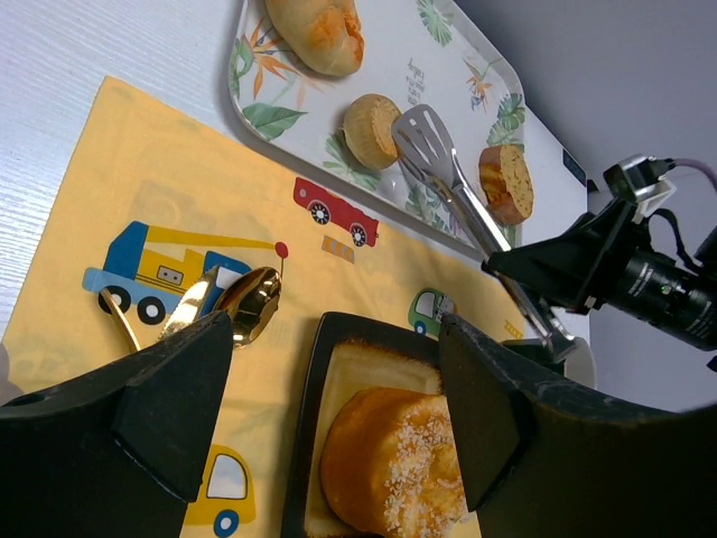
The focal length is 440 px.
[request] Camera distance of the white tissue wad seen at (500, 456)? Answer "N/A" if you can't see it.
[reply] N/A
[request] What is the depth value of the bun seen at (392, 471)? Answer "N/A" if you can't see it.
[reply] 0.294 m.
